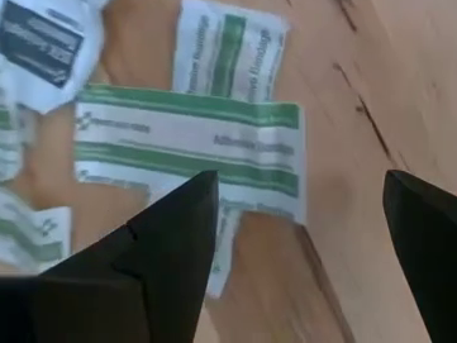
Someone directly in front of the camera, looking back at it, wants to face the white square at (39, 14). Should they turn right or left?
Right.
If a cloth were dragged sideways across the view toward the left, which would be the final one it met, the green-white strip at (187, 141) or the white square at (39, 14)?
The white square.
